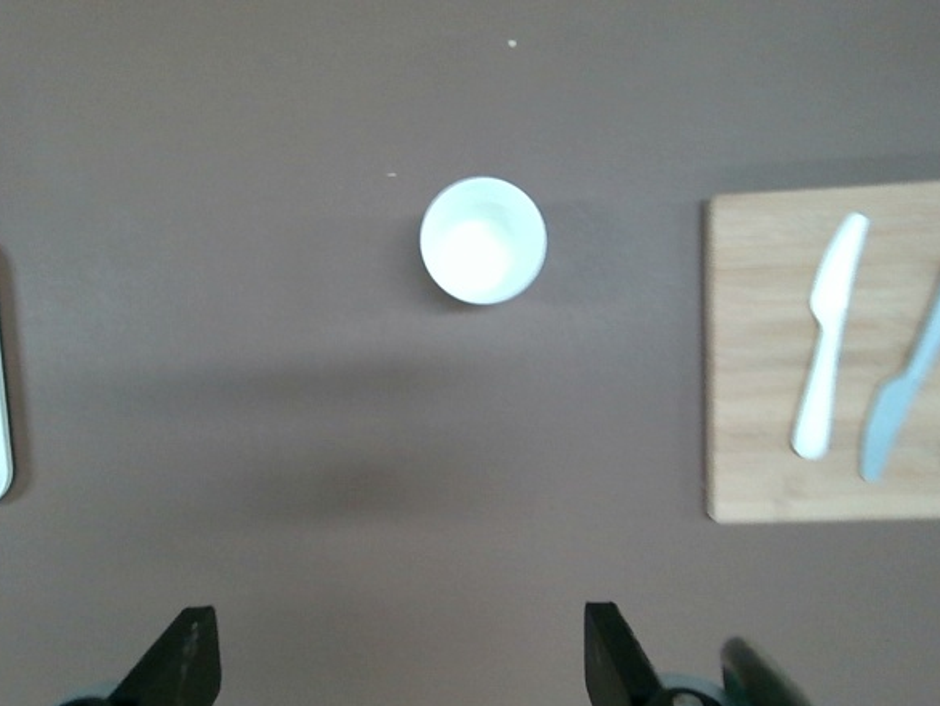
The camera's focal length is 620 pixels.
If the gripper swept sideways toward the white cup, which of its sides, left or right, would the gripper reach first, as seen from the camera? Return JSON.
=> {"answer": "left"}
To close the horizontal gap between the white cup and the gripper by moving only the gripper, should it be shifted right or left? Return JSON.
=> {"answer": "right"}
